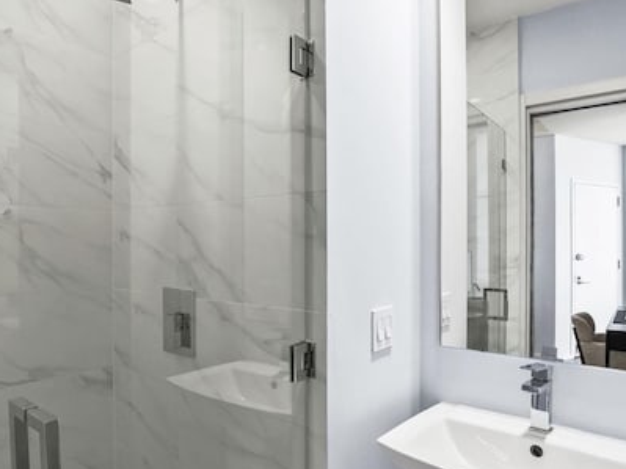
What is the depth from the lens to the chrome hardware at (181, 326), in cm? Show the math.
Edges: (179, 288), (178, 355)
Physical size parallel to the image plane ≈ 14.1 cm
Apparent size = √((179 - 178)² + (355 - 288)²) = 67 px
Focal length ≈ 520 px
Distance = focal length · physical size / apparent size = 520 · 14.1 / 67 = 109.4 cm
